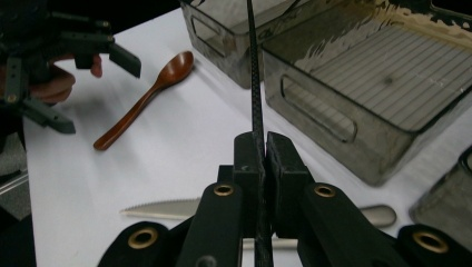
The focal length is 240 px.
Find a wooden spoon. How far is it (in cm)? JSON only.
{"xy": [176, 70], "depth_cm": 33.6}
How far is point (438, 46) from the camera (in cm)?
30.9
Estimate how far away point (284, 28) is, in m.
0.272
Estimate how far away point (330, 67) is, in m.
0.313
